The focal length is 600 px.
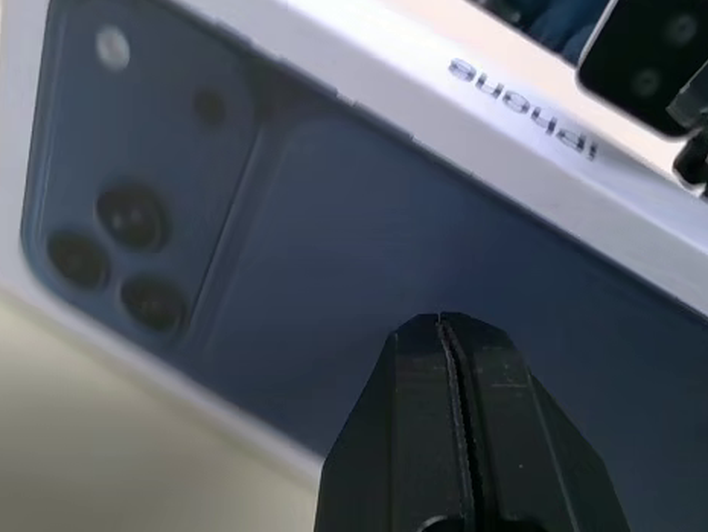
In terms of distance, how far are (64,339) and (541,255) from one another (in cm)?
10.6

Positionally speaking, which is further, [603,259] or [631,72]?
[631,72]

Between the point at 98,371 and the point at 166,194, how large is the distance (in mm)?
50

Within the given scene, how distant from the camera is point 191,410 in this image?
0.444ft

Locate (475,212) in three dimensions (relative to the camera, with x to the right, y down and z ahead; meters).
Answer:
(0.019, -0.008, 0.093)

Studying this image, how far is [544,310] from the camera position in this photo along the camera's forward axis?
0.096 meters

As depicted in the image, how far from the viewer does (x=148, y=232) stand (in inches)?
4.49

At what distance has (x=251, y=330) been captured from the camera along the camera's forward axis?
11.5cm

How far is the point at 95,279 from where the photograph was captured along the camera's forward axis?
12.6 cm

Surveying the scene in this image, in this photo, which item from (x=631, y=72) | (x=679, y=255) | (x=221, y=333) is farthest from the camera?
(x=631, y=72)

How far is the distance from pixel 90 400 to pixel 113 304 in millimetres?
21

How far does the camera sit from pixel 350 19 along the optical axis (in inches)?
3.68

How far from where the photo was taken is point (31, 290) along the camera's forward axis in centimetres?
13.8

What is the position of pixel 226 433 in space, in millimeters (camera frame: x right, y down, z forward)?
(-28, 37, 134)

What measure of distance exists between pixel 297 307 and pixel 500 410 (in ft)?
0.168

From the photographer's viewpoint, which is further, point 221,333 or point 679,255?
point 221,333

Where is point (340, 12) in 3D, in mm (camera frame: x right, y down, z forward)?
(-2, -39, 93)

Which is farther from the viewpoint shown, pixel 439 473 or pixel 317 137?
pixel 317 137

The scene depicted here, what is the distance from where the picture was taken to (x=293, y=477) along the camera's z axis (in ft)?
0.434

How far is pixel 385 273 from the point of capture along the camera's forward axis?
10.1cm

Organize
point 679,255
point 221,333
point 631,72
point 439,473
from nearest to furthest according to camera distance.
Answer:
point 439,473 → point 679,255 → point 221,333 → point 631,72

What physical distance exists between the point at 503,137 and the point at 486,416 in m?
0.042

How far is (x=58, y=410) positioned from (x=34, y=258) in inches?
1.27
